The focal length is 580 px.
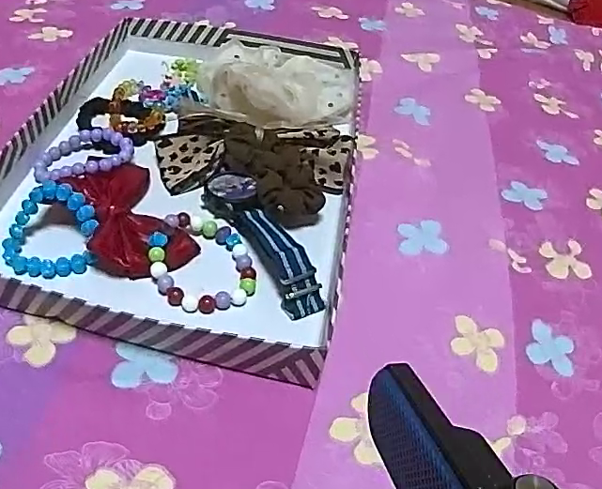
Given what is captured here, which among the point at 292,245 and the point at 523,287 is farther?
the point at 523,287

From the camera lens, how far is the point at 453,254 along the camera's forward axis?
391 millimetres

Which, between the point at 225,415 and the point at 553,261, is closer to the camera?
the point at 225,415

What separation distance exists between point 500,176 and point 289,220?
19.9 cm

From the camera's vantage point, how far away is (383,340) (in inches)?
13.00

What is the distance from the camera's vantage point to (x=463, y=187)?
0.448 m

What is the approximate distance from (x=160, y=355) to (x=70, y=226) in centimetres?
11.5

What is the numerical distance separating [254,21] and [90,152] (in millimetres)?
299

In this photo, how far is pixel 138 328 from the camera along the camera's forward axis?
0.286 metres

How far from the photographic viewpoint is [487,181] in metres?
0.460

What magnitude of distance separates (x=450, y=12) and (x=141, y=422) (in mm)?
675

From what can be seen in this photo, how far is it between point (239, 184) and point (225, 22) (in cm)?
30.7

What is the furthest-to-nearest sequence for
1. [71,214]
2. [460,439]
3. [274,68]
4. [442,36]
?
[442,36] → [274,68] → [71,214] → [460,439]

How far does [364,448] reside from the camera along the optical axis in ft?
0.920

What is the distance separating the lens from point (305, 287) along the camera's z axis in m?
0.330

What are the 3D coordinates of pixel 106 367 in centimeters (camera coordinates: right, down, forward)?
(-10.0, 6.6, 28.6)

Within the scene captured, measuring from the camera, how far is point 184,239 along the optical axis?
0.344m

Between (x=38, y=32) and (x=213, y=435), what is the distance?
49.1 cm

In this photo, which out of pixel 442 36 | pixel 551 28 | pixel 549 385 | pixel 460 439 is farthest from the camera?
pixel 551 28

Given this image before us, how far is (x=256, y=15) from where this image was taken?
2.072 feet

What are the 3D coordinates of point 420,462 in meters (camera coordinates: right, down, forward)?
(0.022, 0.038, 0.096)

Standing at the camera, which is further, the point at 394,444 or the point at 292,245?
the point at 292,245

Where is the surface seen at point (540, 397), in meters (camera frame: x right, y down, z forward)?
(0.146, 0.089, 0.316)
